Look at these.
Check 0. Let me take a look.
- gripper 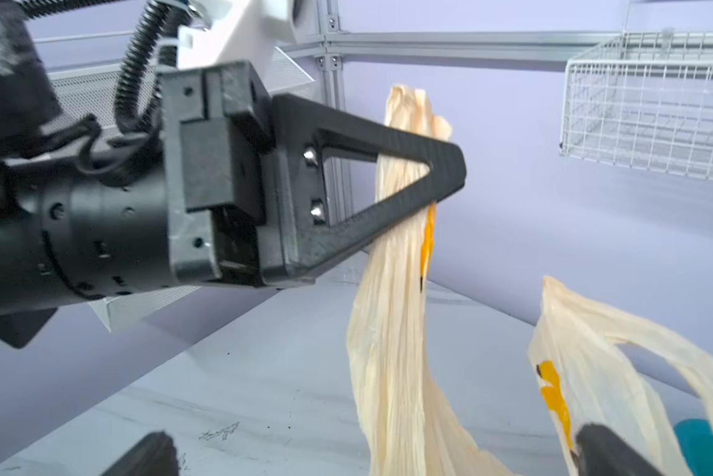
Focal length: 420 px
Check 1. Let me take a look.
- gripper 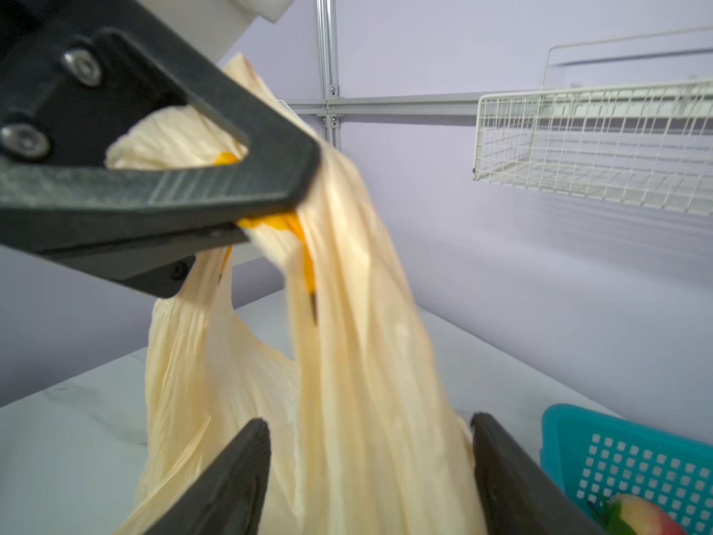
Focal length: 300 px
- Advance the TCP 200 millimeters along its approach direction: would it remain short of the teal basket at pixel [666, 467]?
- no
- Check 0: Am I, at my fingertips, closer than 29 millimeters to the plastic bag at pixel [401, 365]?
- no
